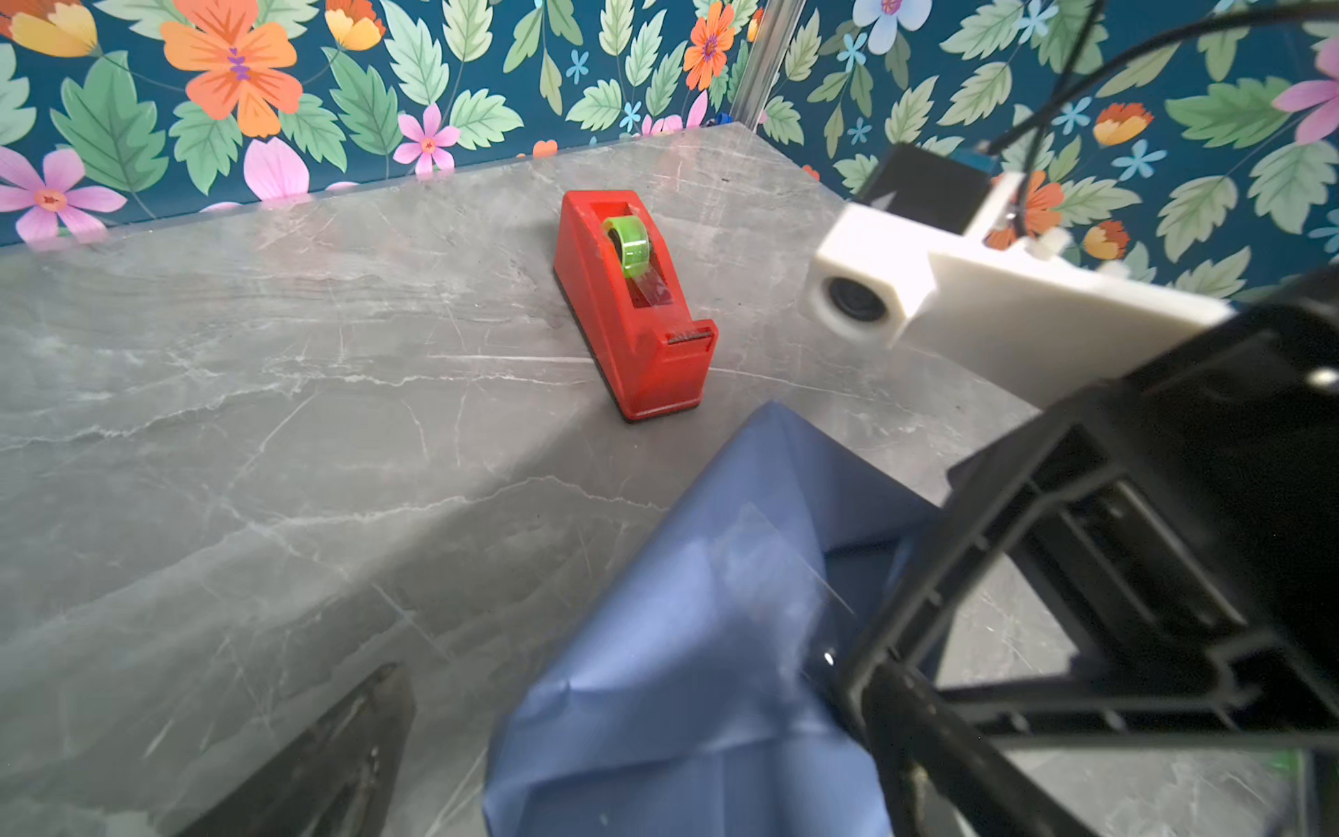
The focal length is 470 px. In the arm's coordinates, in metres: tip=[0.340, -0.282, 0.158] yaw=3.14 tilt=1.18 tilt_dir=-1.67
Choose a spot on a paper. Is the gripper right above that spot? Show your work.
Paper: pixel (689, 652)
Where the gripper would land: (626, 706)
Offset right in the image ≈ 0.015 m
Offset up in the image ≈ 0.011 m
Image right, in the arm's axes = (cos(yaw), sin(yaw)) = (cos(3.14), sin(3.14)) = (-1.000, 0.002)
Image up, in the arm's axes = (-sin(yaw), cos(yaw)) = (-0.002, -1.000)
Move = offset right × image right + offset up × image up = 0.015 × (-1.000, 0.002) + 0.011 × (-0.002, -1.000) = (-0.015, -0.011) m
Goal = tip + move = (0.340, -0.282) + (-0.015, -0.011) = (0.325, -0.293) m
Length of the move = √((-0.015)² + (-0.011)²) = 0.019 m
Lined up (within 0.02 m)? 0.019 < 0.02, so yes
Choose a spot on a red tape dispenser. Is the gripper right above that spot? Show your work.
Red tape dispenser: pixel (639, 305)
Where the gripper would land: (626, 706)
Offset right in the image ≈ 0.021 m
Offset up in the image ≈ 0.232 m
Image right, in the arm's axes = (cos(yaw), sin(yaw)) = (cos(3.14), sin(3.14)) = (-1.000, 0.002)
Image up, in the arm's axes = (-sin(yaw), cos(yaw)) = (-0.002, -1.000)
Move = offset right × image right + offset up × image up = 0.021 × (-1.000, 0.002) + 0.232 × (-0.002, -1.000) = (-0.021, -0.232) m
Goal = tip + move = (0.340, -0.282) + (-0.021, -0.232) = (0.319, -0.514) m
Length of the move = √((-0.021)² + (-0.232)²) = 0.233 m
Lined up (within 0.02 m)? 0.233 ≥ 0.02, so no
